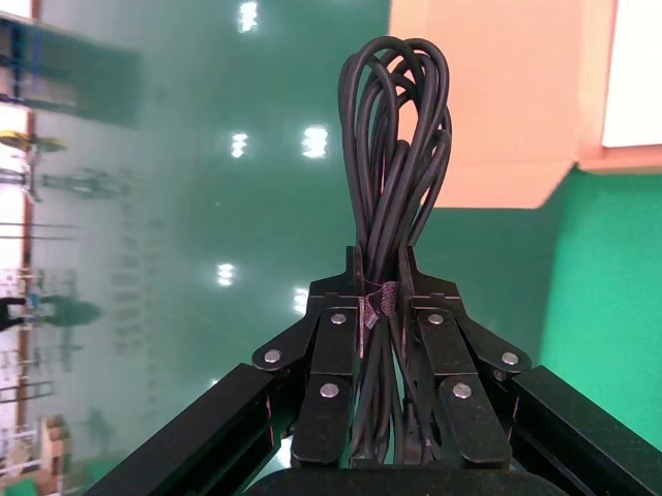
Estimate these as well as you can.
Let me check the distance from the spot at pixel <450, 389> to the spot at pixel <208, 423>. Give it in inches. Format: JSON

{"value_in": 1.9}

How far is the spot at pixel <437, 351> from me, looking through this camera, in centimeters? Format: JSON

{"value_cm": 10.4}

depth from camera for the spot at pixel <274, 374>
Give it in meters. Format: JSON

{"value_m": 0.100}

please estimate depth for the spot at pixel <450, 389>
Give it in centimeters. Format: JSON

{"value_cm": 9.2}

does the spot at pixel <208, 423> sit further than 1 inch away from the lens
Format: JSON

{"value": true}

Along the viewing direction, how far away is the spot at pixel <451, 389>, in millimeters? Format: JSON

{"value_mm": 92}

